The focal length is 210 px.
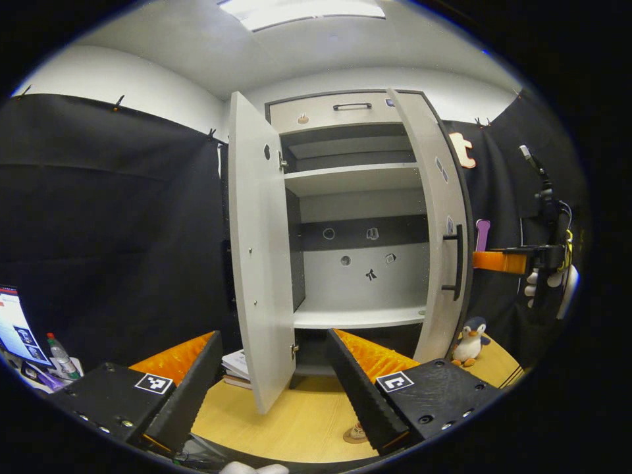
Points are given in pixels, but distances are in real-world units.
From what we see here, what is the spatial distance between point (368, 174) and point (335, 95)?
311mm

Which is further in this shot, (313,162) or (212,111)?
(212,111)

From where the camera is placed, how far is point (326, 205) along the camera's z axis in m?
0.824

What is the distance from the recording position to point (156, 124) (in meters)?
0.707

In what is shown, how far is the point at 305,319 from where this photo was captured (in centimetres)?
59.1

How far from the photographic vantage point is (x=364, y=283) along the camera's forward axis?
81.5 centimetres

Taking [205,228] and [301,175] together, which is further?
[205,228]

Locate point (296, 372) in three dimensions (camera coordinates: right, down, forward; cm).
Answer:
(-4.1, 49.8, 56.1)

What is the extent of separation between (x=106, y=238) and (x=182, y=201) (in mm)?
461

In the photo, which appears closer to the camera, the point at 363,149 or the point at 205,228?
the point at 363,149

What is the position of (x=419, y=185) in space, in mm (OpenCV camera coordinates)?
(399, -218, 716)

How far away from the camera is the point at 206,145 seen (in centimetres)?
107.2

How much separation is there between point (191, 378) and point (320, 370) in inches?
25.97

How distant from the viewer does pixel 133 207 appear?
65.5cm

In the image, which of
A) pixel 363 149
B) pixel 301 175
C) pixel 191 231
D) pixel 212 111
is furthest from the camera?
pixel 212 111

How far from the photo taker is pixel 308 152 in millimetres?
743

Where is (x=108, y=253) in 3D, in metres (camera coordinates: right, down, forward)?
(-0.804, 0.072, 0.534)

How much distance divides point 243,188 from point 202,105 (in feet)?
6.638

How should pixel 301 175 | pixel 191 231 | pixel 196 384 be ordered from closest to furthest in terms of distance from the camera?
pixel 196 384 < pixel 301 175 < pixel 191 231

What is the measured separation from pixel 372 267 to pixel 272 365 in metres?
0.563

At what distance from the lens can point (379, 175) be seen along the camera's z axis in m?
0.595

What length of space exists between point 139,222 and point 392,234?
1.057m

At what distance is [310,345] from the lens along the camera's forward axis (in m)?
0.753
